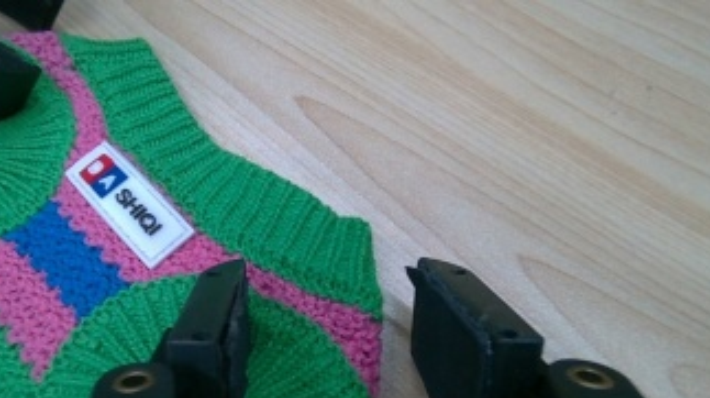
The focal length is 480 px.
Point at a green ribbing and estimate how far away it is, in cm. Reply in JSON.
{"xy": [251, 209], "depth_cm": 11.2}
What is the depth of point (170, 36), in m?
0.15
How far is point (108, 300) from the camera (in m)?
0.11
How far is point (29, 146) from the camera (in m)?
0.13
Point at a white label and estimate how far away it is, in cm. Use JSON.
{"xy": [132, 205], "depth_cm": 11.9}
